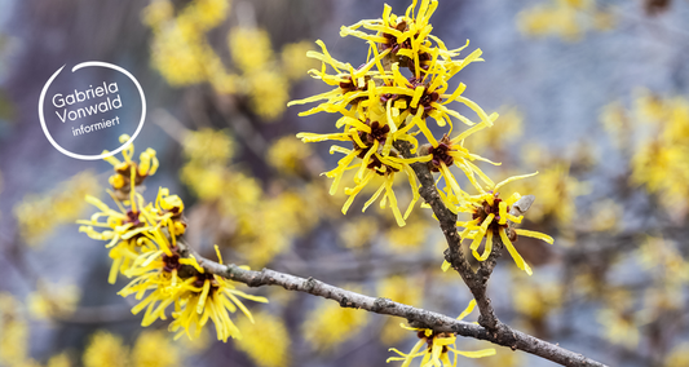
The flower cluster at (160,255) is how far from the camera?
15.3 cm
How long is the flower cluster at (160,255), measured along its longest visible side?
7.0 cm
